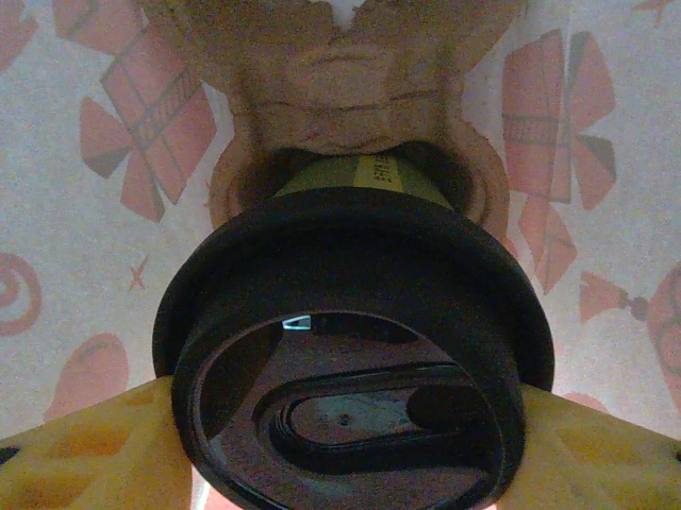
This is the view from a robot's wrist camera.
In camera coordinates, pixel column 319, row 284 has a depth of 6.6 centimetres.
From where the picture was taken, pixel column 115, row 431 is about 7.0 centimetres away.
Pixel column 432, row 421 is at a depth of 7.9 centimetres.
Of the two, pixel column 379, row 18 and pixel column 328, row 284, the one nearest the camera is pixel column 328, row 284.
